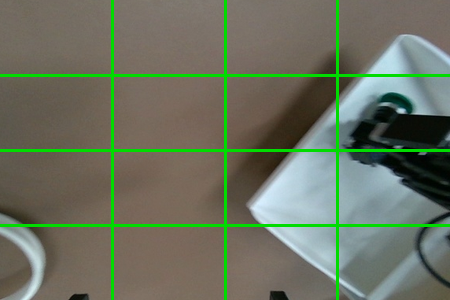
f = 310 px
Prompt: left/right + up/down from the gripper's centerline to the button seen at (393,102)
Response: 24.3 cm right and 14.2 cm up

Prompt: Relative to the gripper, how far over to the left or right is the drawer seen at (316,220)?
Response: 18.1 cm right

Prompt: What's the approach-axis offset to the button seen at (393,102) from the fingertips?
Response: 21.4 cm

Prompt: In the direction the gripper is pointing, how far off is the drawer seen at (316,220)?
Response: 28.4 cm

